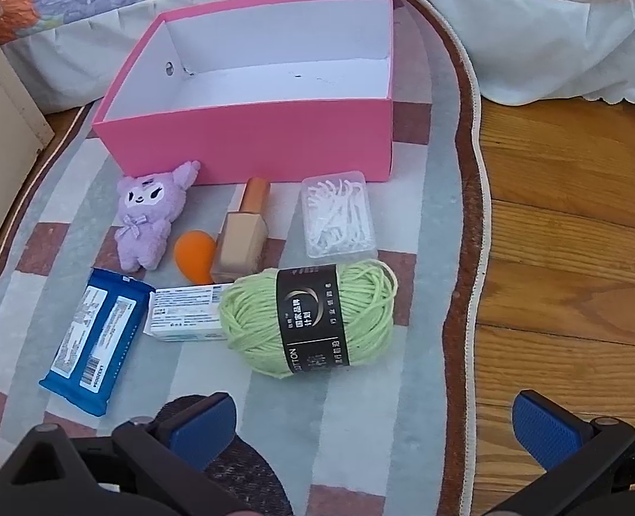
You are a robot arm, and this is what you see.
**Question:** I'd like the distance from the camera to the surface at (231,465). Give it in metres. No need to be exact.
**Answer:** Close to 0.31 metres.

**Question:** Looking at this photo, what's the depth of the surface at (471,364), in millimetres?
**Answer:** 327 millimetres or so.

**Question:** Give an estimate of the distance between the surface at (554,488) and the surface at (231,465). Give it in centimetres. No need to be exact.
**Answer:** About 30 centimetres apart.

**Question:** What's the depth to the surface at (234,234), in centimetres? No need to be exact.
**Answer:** It's roughly 38 centimetres from the lens.

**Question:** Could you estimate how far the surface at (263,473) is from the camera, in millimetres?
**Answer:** Approximately 304 millimetres.

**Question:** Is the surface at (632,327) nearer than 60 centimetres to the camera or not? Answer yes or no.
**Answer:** Yes

